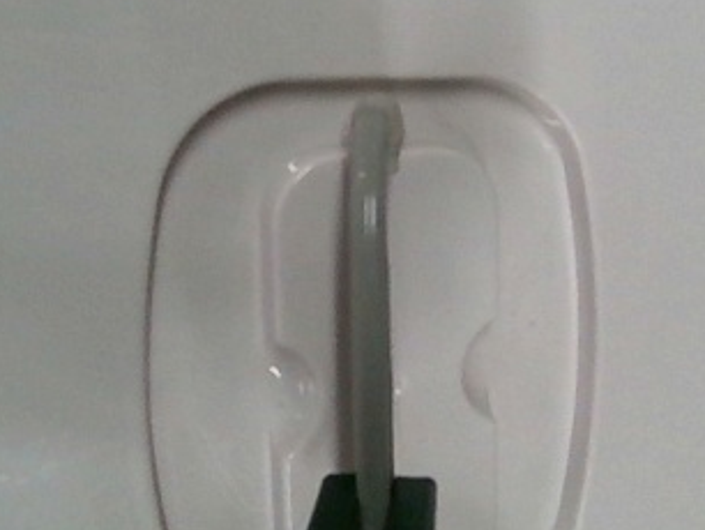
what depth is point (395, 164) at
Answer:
Roughly 17.4 centimetres.
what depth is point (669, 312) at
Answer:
Roughly 19.6 centimetres.
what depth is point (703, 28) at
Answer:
Roughly 18.6 centimetres.
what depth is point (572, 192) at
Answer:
Roughly 18.8 centimetres.
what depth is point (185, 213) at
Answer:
Roughly 17.6 centimetres.
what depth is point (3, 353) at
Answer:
Roughly 17.6 centimetres.
